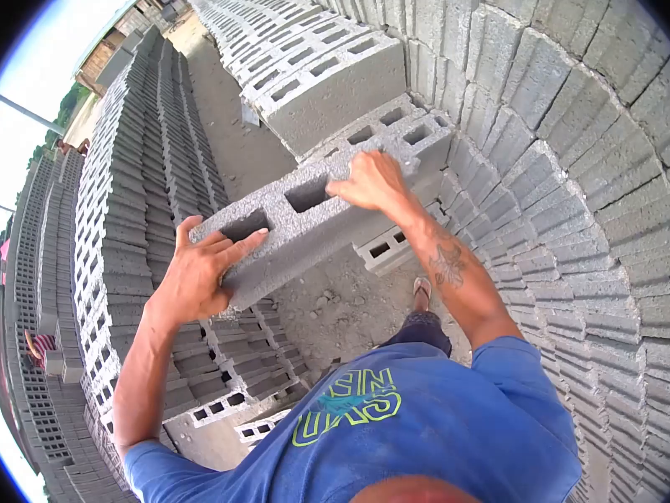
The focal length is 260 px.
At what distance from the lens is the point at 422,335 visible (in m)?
0.656

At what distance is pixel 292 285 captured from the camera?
54.79 inches

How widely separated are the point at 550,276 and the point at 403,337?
445 millimetres

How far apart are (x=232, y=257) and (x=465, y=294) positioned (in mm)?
294

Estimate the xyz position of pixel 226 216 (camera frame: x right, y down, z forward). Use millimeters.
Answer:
(-153, -50, 338)

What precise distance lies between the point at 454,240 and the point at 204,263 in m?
0.317

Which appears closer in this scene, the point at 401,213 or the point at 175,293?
the point at 175,293

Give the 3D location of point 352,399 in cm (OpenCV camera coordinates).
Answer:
(2.1, 18.3, 28.2)

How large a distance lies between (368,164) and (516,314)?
876 mm

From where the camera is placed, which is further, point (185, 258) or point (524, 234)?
point (524, 234)

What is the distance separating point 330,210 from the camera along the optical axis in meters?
0.362

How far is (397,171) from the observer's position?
362 millimetres

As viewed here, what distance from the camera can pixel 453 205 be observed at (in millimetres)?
908

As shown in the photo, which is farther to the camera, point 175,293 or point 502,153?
point 502,153

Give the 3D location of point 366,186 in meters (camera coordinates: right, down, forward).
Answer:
(0.042, -0.090, 0.343)

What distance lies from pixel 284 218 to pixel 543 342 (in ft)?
2.995

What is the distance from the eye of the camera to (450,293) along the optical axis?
1.038 feet

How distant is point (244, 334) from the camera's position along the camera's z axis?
102.7 centimetres

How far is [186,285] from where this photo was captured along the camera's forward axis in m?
0.254

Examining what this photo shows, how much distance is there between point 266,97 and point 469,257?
1.925 ft

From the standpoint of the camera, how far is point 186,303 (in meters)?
0.253

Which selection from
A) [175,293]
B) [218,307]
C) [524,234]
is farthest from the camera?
[524,234]

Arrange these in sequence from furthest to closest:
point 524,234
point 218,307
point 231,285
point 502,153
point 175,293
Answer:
1. point 524,234
2. point 502,153
3. point 231,285
4. point 218,307
5. point 175,293
